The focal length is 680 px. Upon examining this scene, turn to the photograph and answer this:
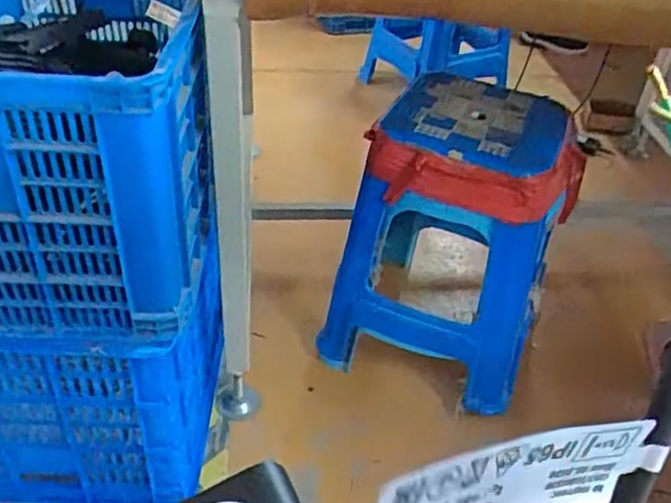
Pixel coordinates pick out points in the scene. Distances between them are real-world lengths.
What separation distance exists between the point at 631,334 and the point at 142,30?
1154mm

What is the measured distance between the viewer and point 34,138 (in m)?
0.663

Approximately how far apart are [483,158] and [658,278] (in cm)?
77.9

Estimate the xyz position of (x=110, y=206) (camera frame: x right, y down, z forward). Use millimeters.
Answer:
(-238, -48, 719)

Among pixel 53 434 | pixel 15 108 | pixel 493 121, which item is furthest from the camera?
pixel 493 121

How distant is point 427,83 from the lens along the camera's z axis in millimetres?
1191

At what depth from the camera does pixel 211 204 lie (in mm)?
1049

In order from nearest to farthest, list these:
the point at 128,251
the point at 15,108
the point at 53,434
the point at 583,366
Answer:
1. the point at 15,108
2. the point at 128,251
3. the point at 53,434
4. the point at 583,366

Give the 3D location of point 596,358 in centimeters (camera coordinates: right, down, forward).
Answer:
(55.8, 23.0, 145.4)

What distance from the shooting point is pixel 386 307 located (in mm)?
1210

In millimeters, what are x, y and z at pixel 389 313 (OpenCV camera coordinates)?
(96, 110, 1209)

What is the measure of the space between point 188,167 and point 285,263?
0.702 metres

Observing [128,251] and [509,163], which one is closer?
[128,251]

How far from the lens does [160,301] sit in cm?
81.8

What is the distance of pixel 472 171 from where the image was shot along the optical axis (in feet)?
3.301

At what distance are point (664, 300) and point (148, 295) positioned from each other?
46.50 inches

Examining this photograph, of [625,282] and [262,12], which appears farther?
[625,282]

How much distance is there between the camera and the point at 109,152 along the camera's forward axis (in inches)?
26.54

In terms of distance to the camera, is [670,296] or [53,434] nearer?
[53,434]

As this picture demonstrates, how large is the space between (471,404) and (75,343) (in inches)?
28.10

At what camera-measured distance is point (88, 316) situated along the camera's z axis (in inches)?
32.38

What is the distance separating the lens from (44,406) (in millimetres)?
923

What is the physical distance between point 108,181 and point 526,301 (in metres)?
0.693
